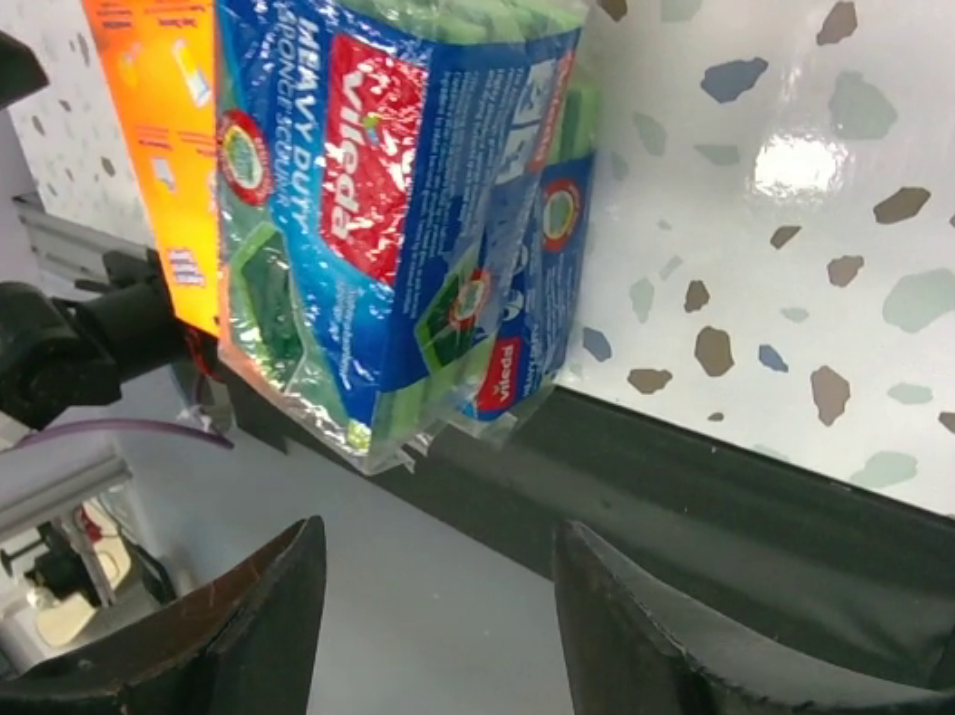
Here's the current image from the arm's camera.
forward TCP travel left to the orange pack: 19.3 cm
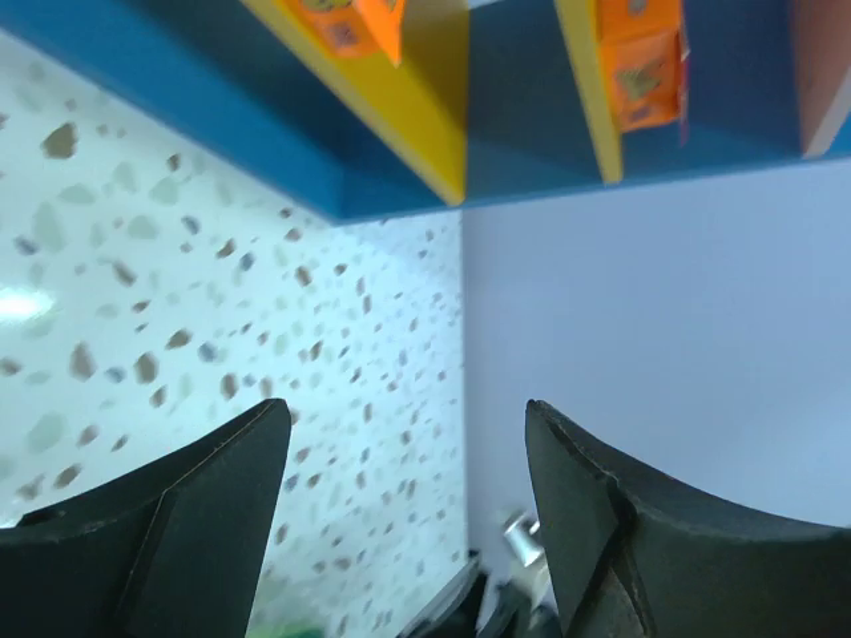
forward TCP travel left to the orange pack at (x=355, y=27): 19.6 cm
